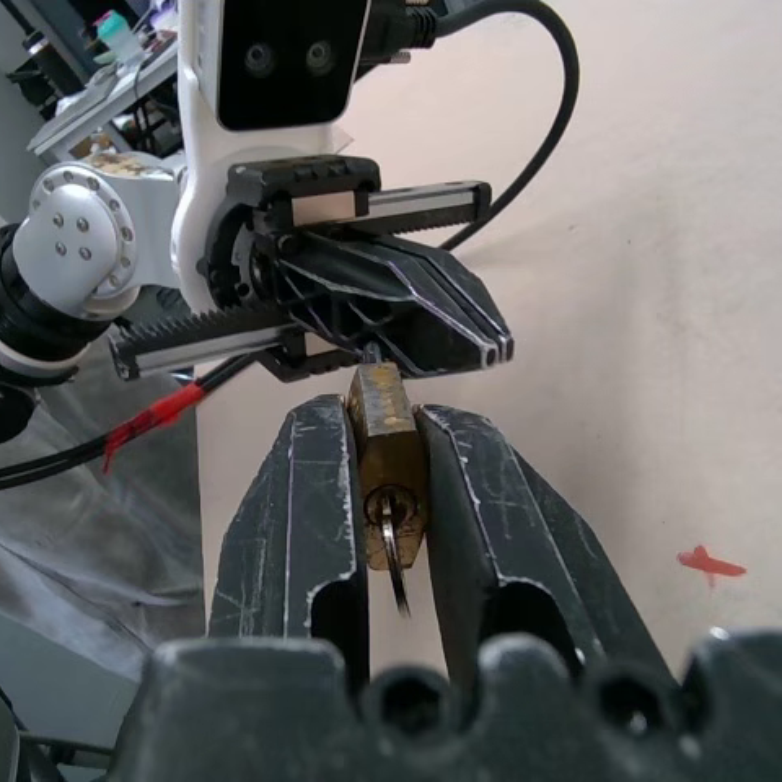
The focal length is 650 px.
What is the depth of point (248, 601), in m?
0.060
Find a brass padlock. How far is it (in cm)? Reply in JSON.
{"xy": [383, 450], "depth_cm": 8.8}
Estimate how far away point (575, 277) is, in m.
0.276
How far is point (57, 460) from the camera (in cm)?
34.7
